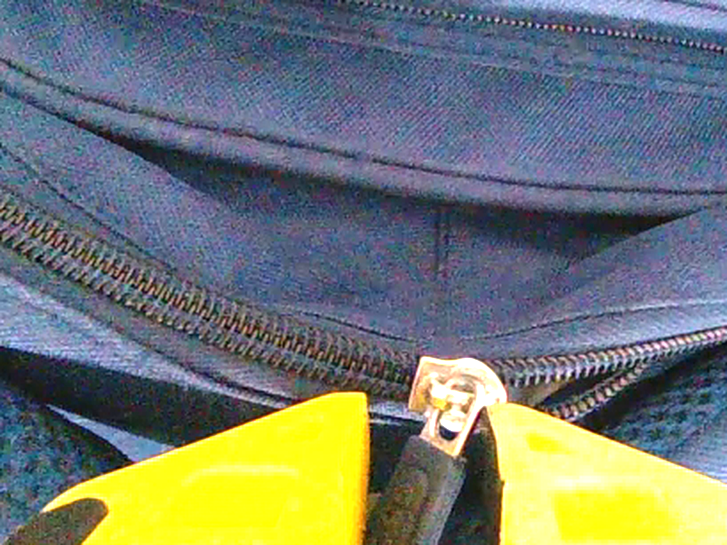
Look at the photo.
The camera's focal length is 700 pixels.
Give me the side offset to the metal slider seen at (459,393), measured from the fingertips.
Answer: right: 5 millimeters
